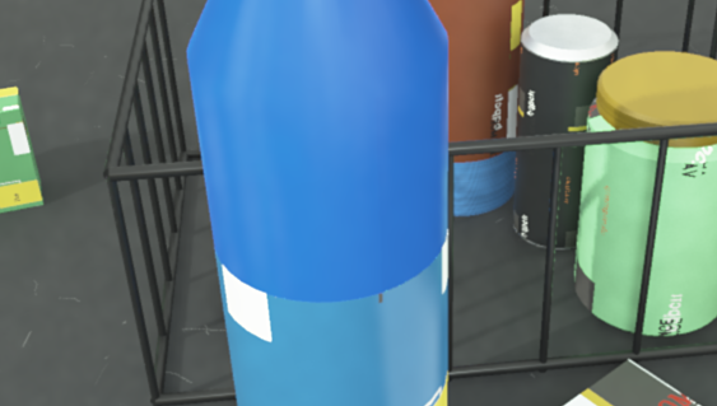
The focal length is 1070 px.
the can at column 552, row 108 camera depth ... 58.4 cm
the surface at column 99, row 245 z distance from camera ... 66.7 cm
direct distance the surface at column 517, row 144–the can at column 552, row 108 ... 11.7 cm
